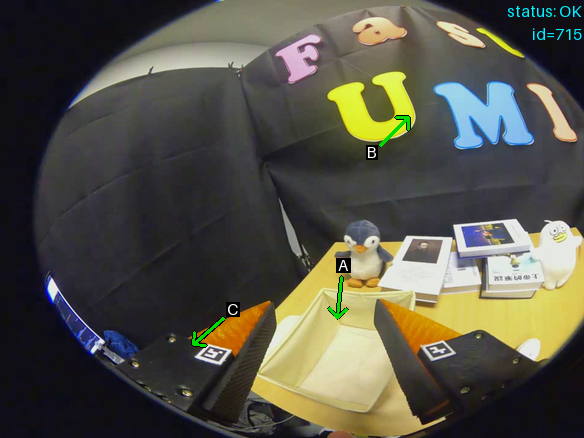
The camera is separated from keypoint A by 41.9 centimetres.
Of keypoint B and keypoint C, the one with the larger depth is keypoint B.
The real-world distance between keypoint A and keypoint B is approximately 79.8 centimetres.
